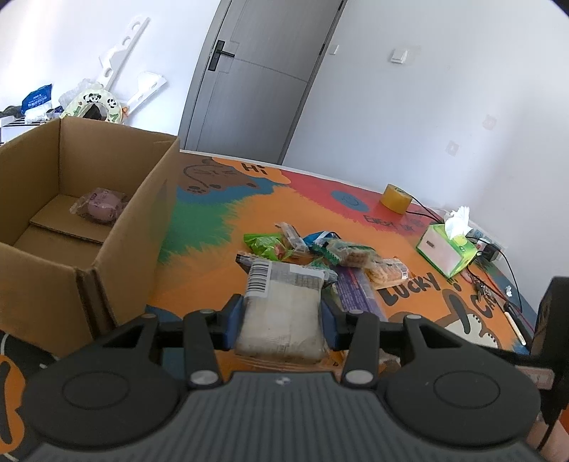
1. the depth at the surface at [211, 156]? Tell me briefly.
The camera is 20.8 inches from the surface at [211, 156].
2. Is the surface at [108, 56] at a shallower depth than the surface at [417, 329]?
No.
3. How far does the surface at [212, 318] lie from the point of view of this shot? Tell me briefly.
4.0 inches or so.
